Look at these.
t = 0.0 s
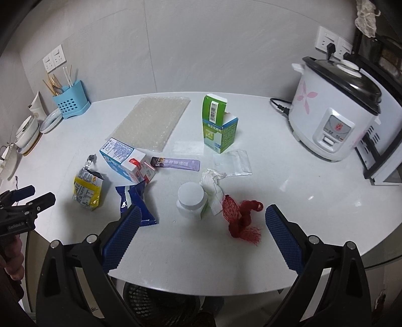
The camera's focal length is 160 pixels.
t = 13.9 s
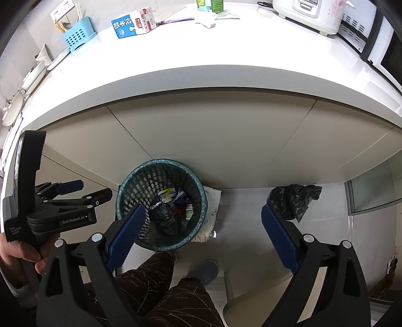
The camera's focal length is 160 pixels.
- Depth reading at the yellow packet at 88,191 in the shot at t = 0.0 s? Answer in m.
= 0.255
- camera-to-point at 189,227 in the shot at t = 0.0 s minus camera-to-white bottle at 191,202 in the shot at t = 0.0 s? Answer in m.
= 0.041
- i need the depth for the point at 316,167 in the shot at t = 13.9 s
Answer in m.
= 0.523
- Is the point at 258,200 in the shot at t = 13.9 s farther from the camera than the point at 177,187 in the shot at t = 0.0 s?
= yes
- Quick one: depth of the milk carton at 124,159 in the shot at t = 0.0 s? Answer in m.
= 0.248
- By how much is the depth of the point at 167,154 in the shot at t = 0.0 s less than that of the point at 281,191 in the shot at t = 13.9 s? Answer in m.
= 0.496
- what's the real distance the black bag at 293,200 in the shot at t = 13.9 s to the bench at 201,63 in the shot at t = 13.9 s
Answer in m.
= 0.804
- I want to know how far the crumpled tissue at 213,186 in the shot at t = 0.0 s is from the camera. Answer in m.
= 0.265
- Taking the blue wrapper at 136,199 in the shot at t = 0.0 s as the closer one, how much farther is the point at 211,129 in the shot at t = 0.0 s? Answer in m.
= 0.064
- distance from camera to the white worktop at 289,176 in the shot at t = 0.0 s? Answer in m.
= 0.300
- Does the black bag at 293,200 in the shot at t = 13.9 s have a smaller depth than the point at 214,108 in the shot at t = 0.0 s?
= no
